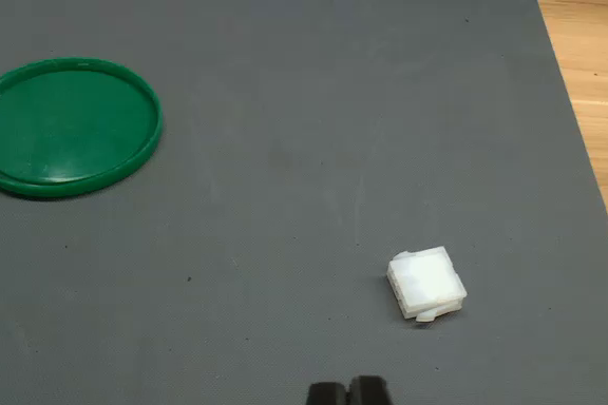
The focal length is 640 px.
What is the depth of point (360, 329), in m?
0.25
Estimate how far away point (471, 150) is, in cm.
30.9
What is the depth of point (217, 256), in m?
0.26
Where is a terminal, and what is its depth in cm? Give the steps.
Pixel: (428, 283)
Endpoints: (412, 252), (440, 316)
Apparent size = √((440 - 412)² + (316 - 252)²) = 70 px
Real size ≈ 2.9 cm
Distance from the camera = focal length · real size / apparent size = 640 · 2.9 / 70 = 26.5 cm
